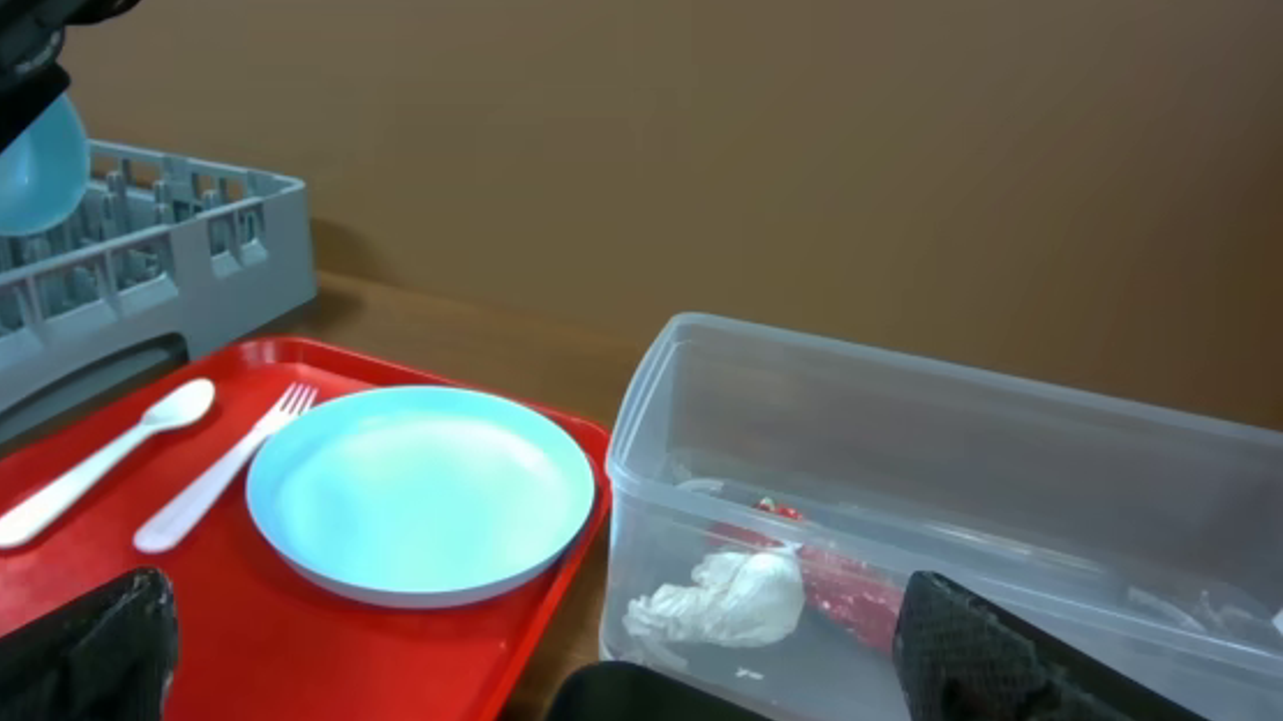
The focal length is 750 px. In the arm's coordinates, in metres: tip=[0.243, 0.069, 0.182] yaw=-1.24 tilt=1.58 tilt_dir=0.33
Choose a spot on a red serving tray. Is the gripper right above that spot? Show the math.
Red serving tray: at (315, 669)
Spot straight below the gripper: below the image
Error right in the image ≈ -0.074 m
Error up in the image ≈ 0.152 m
Image right, in the arm's axes = (cos(yaw), sin(yaw)) = (cos(-1.24), sin(-1.24)) = (0.325, -0.946)
Image up, in the arm's axes = (-sin(yaw), cos(yaw)) = (0.946, 0.325)
Move = error right · image right + error up · image up = -0.074 · (0.325, -0.946) + 0.152 · (0.946, 0.325) = (0.120, 0.119) m
New position = tip + move = (0.243, 0.069) + (0.120, 0.119) = (0.363, 0.188) m
Distance to move = √(0.120² + 0.119²) = 0.169 m
Lined up (within 0.02 m)? 0.169 ≥ 0.02, so no
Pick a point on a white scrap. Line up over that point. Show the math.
White scrap: at (736, 611)
Spot straight below the gripper: below the image
Error right in the image ≈ 0.088 m
Error up in the image ≈ 0.141 m
Image right, in the arm's axes = (cos(yaw), sin(yaw)) = (cos(-1.24), sin(-1.24)) = (0.325, -0.946)
Image up, in the arm's axes = (-sin(yaw), cos(yaw)) = (0.946, 0.325)
Move = error right · image right + error up · image up = 0.088 · (0.325, -0.946) + 0.141 · (0.946, 0.325) = (0.162, -0.037) m
New position = tip + move = (0.243, 0.069) + (0.162, -0.037) = (0.405, 0.032) m
Distance to move = √(0.162² + (-0.037)²) = 0.166 m
Already lined up (within 0.02 m)? 0.166 ≥ 0.02, so no
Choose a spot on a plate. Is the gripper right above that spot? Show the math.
Plate: at (421, 484)
Spot straight below the gripper: below the image
Error right in the image ≈ -0.048 m
Error up in the image ≈ 0.279 m
Image right, in the arm's axes = (cos(yaw), sin(yaw)) = (cos(-1.24), sin(-1.24)) = (0.325, -0.946)
Image up, in the arm's axes = (-sin(yaw), cos(yaw)) = (0.946, 0.325)
Move = error right · image right + error up · image up = -0.048 · (0.325, -0.946) + 0.279 · (0.946, 0.325) = (0.248, 0.136) m
New position = tip + move = (0.243, 0.069) + (0.248, 0.136) = (0.491, 0.205) m
Distance to move = √(0.248² + 0.136²) = 0.283 m
Lined up (within 0.02 m)? 0.283 ≥ 0.02, so no
